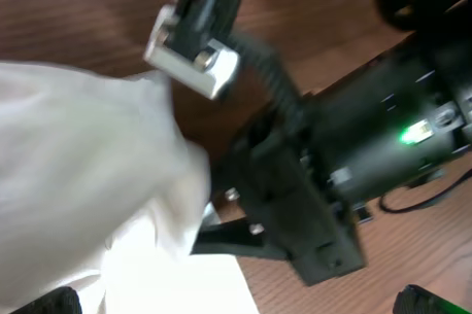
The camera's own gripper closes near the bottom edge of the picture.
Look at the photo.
### What lateral offset separates the white garment at 53,158 from the gripper's fingertips? Measure in inches.
left 4.1

### For the gripper to line up with the white garment at 53,158, what vertical move in the gripper frame is needed? Measure in inches.
up 0.2

### How far forward, along the gripper's axis, is the white garment at 53,158 from the tips of the jaws? Measure in inches. Just the number.
4.0

